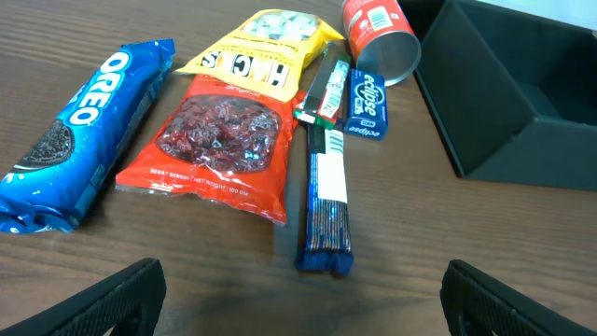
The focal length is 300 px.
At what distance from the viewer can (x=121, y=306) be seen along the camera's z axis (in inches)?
2.94

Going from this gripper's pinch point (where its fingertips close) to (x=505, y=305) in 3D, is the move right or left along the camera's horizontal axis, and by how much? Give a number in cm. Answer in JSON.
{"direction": "right", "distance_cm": 4.7}

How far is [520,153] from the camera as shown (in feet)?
0.825

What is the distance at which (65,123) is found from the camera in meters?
0.189

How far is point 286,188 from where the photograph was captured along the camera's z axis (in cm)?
24.2

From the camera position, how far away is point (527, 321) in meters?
0.061

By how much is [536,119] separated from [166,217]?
27.2 cm

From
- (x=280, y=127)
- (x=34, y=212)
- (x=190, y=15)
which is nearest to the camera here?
(x=34, y=212)

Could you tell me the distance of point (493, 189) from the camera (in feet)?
0.939

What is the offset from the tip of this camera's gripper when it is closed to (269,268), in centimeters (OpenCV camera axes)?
(-2.0, 3.3, 10.8)

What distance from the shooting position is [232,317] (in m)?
0.182

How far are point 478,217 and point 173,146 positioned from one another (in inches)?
10.02

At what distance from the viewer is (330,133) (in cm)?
25.8

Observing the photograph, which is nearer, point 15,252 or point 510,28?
point 15,252

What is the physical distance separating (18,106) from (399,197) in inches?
12.53

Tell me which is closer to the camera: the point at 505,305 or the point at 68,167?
the point at 505,305

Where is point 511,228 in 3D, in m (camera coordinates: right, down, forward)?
(0.185, 0.052, 0.263)

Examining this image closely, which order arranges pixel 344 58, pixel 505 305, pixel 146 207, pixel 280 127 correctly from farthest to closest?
1. pixel 344 58
2. pixel 280 127
3. pixel 146 207
4. pixel 505 305

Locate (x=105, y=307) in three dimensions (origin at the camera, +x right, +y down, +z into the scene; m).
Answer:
(-0.045, 0.032, 0.069)

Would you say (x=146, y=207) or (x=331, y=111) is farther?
(x=331, y=111)

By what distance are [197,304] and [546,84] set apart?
491 mm

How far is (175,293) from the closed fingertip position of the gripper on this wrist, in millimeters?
124

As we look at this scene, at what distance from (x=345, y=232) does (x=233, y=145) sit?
0.100 m

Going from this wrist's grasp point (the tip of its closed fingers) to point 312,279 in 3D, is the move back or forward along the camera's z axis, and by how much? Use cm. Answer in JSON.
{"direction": "forward", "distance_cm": 11.0}

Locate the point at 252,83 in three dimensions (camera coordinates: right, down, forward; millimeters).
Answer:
(-42, -74, 263)

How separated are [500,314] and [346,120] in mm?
223

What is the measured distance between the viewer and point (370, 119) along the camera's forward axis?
0.275 meters
